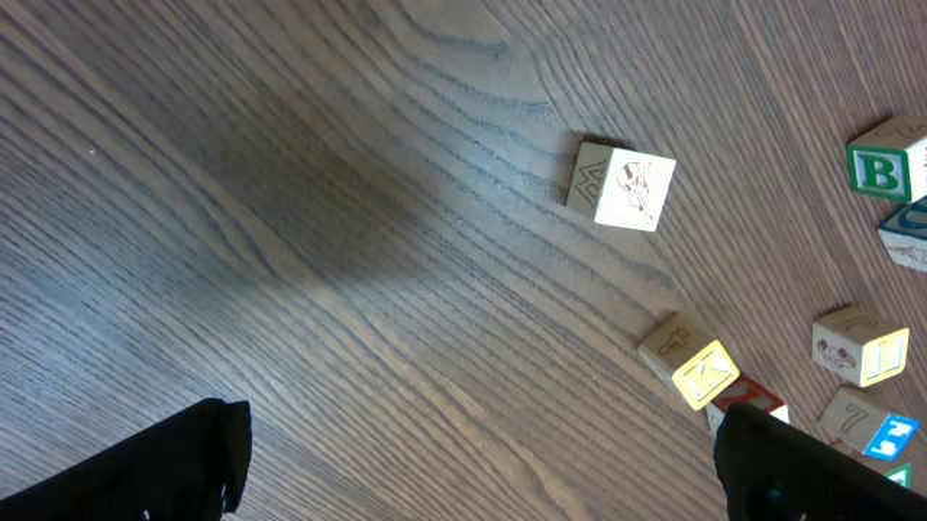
Query: does the white cube at (619, 187) fall within 200 mm of gripper tips
Reply YES or NO.
Result: YES
Query: does the yellow-faced cube at (684, 353) fall within 400 mm of gripper tips
Reply YES or NO.
Result: YES
